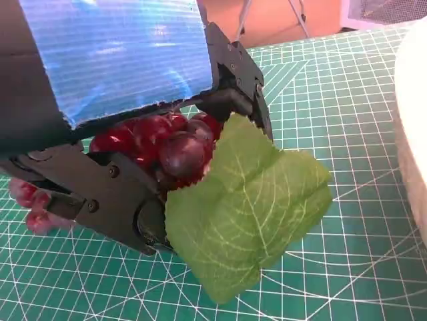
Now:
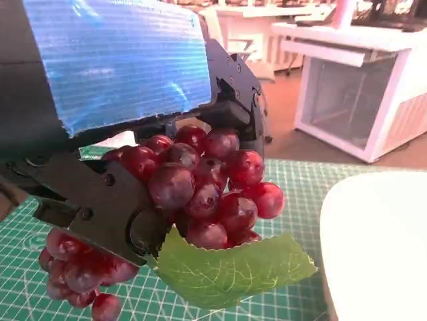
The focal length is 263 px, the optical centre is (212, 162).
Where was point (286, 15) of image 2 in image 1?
out of view
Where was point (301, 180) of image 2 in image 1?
[353, 56]
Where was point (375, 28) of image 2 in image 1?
out of view
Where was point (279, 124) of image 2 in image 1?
[321, 28]
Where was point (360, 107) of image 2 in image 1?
out of view
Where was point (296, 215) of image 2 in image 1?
[349, 103]
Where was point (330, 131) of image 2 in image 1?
[388, 20]
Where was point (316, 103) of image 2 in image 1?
out of view
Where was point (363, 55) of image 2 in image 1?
out of view
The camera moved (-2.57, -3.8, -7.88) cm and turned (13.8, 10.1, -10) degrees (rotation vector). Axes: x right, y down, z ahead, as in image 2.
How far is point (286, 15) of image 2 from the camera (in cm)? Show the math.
In image 1: out of view, so can't triangulate
Depth by eye ≈ 351.7 cm
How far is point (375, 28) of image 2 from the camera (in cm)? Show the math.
In image 1: out of view, so can't triangulate
Depth by eye ≈ 159.2 cm
